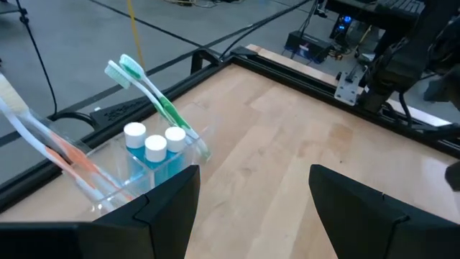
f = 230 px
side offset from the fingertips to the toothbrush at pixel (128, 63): Left by 4.9 in.
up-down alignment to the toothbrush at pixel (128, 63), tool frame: Up by 1.5 in.
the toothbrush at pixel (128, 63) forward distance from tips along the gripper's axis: 6.5 in.
